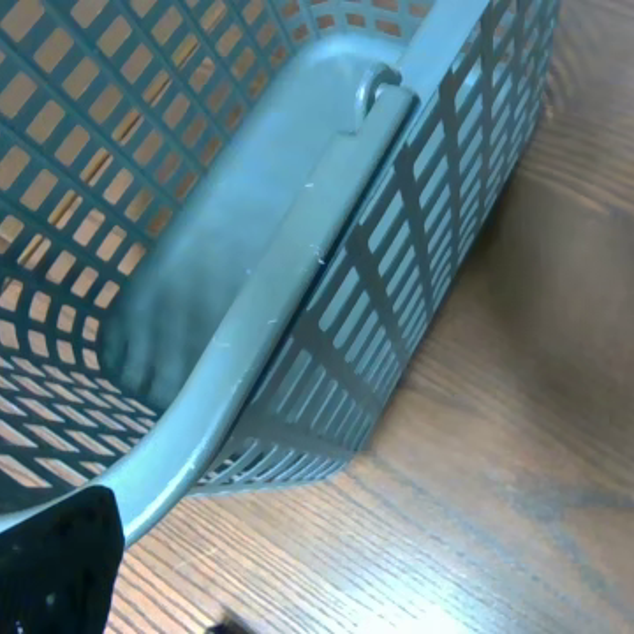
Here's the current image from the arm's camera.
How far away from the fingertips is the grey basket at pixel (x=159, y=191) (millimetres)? ~411 mm
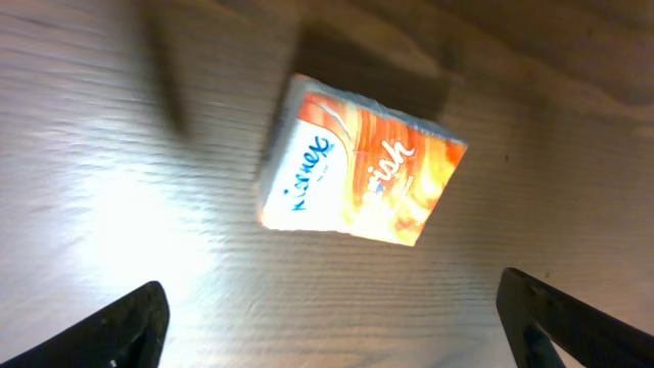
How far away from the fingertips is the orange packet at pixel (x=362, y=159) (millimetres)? ~53 mm
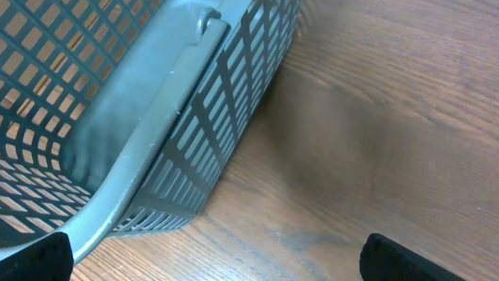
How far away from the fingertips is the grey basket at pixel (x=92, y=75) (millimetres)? ~410 mm
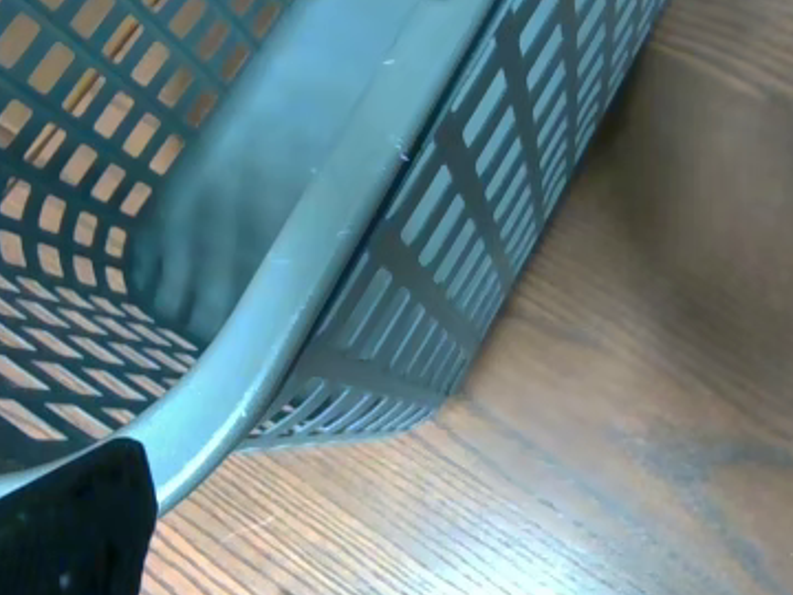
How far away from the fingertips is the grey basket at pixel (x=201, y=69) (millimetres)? ~411 mm
